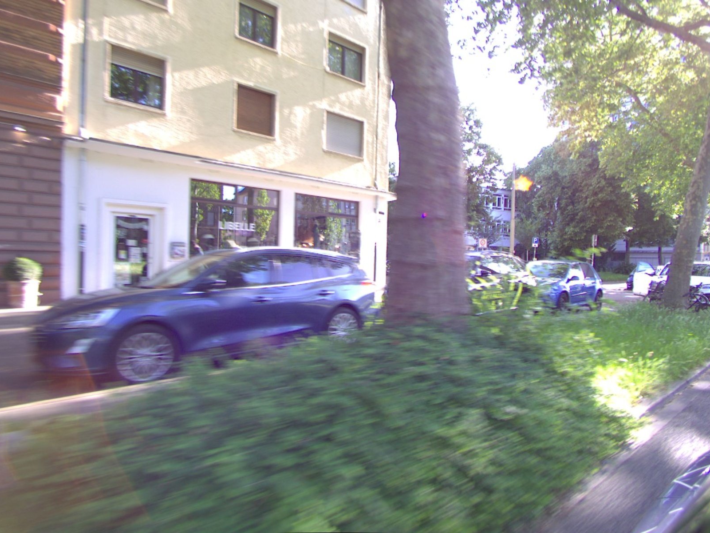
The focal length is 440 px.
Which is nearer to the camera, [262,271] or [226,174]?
[262,271]

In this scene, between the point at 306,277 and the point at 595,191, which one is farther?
the point at 595,191

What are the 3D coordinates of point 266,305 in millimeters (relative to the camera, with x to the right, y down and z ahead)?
(-1092, 465, 5367)

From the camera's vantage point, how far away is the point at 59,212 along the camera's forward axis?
1065 cm

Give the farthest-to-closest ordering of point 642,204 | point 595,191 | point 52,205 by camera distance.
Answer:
point 642,204 → point 595,191 → point 52,205

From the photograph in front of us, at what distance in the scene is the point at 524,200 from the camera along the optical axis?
62280mm

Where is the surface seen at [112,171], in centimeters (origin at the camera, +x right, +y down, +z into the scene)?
(-655, -247, 1152)

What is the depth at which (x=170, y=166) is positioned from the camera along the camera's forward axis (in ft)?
41.3

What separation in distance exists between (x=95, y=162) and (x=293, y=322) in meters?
8.88

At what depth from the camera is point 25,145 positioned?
10.1 m

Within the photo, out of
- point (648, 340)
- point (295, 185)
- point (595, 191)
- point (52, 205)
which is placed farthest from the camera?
point (595, 191)

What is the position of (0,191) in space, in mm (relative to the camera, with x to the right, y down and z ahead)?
(-8246, -1682, 9833)

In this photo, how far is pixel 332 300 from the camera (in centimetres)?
607

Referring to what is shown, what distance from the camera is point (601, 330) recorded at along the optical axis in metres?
7.40

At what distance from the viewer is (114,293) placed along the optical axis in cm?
455

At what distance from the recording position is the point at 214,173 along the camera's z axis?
13.5 meters

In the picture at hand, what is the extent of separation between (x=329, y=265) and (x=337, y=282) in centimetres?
26

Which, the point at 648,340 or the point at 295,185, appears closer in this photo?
the point at 648,340

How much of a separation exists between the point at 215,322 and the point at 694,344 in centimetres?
663

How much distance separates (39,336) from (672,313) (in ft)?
37.9

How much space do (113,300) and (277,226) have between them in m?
11.3

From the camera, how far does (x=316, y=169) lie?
1621 centimetres

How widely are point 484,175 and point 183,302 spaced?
101 feet
